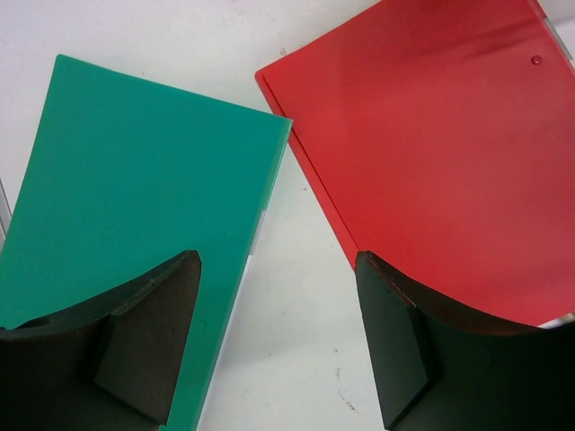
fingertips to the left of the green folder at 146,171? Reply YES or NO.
NO
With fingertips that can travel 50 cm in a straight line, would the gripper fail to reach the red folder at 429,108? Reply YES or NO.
NO
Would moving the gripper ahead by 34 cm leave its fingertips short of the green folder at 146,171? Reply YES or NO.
NO
